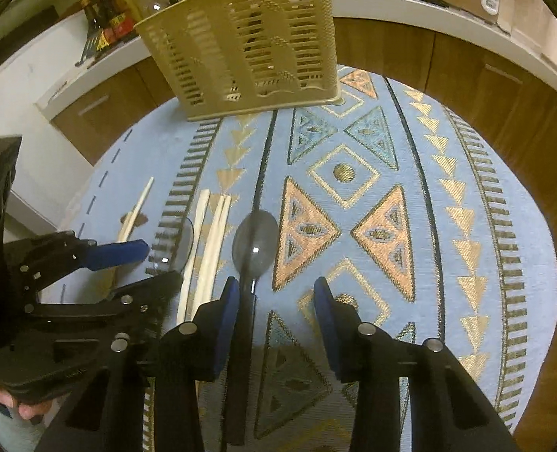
The estimated depth of point 225,164 from the camera is 201 mm.
The estimated depth of point 79,288 from the camera is 176 mm.
The estimated depth of point 217,156 from the camera is 209 mm.
